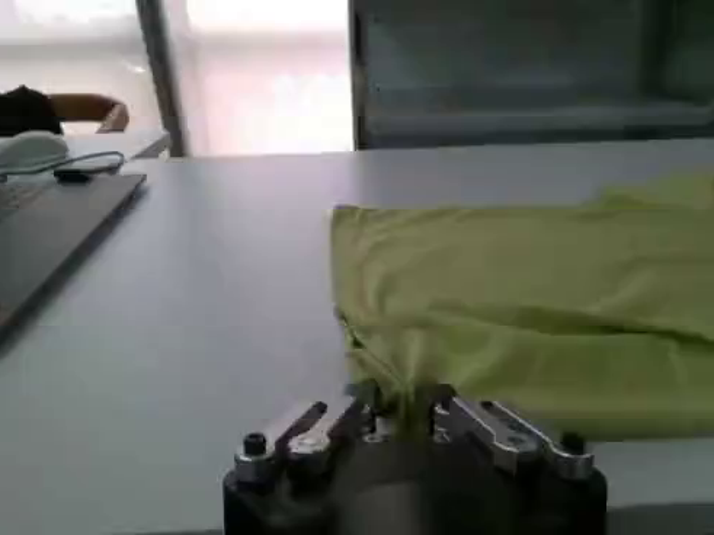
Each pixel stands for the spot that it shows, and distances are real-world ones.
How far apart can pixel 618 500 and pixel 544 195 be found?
1.245 feet

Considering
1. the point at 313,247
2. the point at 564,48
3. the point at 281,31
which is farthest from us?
the point at 281,31

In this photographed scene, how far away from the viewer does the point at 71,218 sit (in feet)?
1.54

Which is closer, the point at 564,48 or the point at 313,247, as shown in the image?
the point at 313,247

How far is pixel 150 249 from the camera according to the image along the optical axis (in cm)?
43.4

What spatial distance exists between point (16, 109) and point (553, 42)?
5.490 ft

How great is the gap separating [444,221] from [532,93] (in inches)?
44.78

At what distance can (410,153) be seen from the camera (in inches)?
27.09

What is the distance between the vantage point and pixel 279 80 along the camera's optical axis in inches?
66.93

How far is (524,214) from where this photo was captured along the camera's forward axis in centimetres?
46.4

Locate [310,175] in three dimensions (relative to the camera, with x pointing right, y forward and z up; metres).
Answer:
(-0.059, 0.612, 0.117)

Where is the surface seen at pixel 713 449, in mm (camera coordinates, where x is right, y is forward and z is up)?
(165, 214, -84)

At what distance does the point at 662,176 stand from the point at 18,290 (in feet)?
2.13

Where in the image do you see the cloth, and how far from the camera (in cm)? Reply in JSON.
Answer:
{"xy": [585, 314], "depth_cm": 30.0}

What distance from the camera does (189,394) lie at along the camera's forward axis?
26.3 centimetres

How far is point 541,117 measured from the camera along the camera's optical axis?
1202 mm

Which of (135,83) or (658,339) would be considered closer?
(658,339)

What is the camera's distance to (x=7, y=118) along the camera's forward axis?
1500 mm
